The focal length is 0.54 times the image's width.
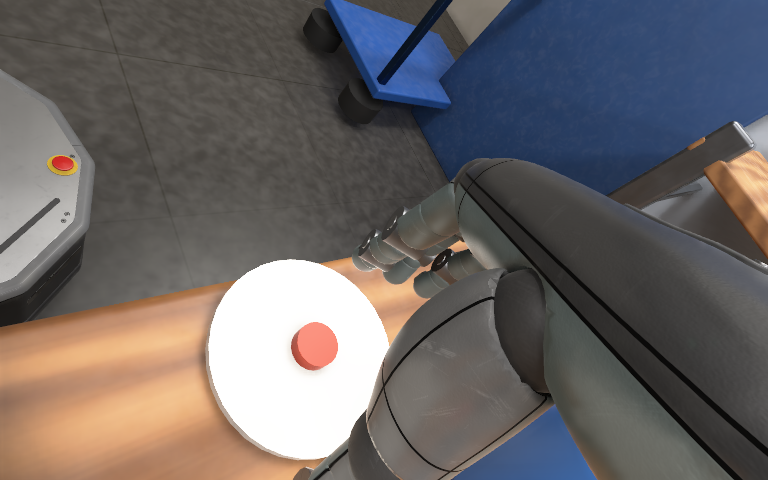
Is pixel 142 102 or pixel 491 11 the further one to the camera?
pixel 491 11

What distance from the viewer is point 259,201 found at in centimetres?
137.8

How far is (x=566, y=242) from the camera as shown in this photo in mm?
84

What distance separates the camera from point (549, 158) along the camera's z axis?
1.755 metres

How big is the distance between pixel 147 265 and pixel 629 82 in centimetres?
167.5

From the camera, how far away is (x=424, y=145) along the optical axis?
2.169m

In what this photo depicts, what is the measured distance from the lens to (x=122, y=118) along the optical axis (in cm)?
123.3

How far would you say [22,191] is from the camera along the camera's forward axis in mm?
753

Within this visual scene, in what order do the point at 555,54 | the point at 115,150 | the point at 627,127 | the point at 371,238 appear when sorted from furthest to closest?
the point at 555,54 → the point at 627,127 → the point at 115,150 → the point at 371,238

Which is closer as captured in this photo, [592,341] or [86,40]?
[592,341]

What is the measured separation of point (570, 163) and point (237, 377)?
1.691 meters

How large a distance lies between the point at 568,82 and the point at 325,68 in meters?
1.068

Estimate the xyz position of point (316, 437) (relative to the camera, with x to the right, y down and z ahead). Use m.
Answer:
(-0.049, 0.144, 0.308)

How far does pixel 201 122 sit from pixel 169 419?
1322mm

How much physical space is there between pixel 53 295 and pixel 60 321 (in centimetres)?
76.0

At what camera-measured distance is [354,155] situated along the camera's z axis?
178.9 centimetres

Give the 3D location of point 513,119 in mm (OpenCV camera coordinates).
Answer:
(567, -527, 1845)

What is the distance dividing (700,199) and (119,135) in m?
1.856

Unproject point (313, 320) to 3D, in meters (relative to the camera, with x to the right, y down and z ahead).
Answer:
(-0.059, 0.068, 0.354)

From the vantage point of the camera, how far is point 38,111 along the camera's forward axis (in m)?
0.838

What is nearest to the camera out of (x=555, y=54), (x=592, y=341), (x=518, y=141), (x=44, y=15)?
(x=592, y=341)

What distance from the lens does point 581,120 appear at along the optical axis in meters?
1.649
